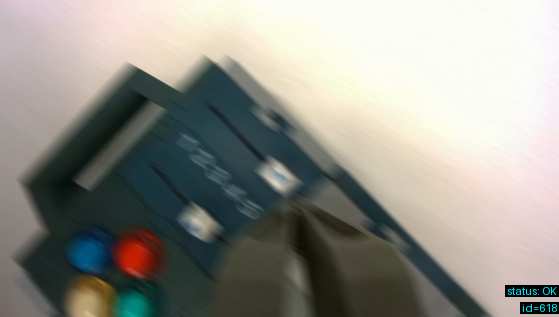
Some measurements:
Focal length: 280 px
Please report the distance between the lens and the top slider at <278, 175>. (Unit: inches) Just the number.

7

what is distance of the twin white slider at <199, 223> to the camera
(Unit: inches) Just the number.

7

